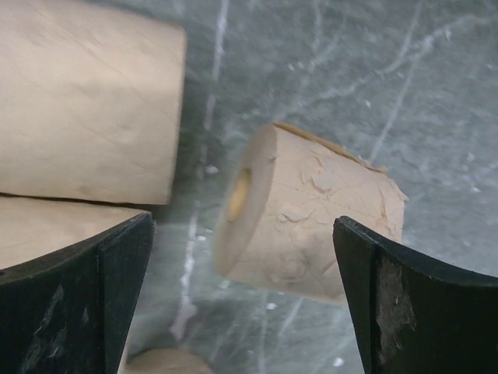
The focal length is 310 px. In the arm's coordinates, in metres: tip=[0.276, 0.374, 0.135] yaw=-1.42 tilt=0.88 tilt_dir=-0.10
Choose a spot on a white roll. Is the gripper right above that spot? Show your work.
White roll: at (296, 182)
Where the gripper would land: (210, 198)
Error right in the image ≈ 0.035 m
Error up in the image ≈ 0.017 m
Image right, in the arm's axes = (cos(yaw), sin(yaw)) = (cos(-1.42), sin(-1.42)) = (0.150, -0.989)
Image up, in the arm's axes = (-sin(yaw), cos(yaw)) = (0.989, 0.150)
Move = error right · image right + error up · image up = 0.035 · (0.150, -0.989) + 0.017 · (0.989, 0.150) = (0.022, -0.032) m
Target = tip + move = (0.276, 0.374) + (0.022, -0.032) = (0.298, 0.342) m
Distance to move = √(0.022² + (-0.032)²) = 0.039 m
Lined up (within 0.02 m)? 0.039 ≥ 0.02, so no
